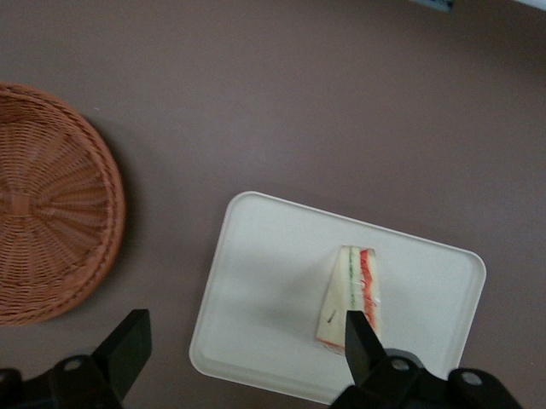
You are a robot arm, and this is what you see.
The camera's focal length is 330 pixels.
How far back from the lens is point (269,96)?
It's 0.454 meters away.
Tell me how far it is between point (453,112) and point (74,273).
About 0.560 meters apart.
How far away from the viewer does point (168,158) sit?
The depth is 0.452 meters.
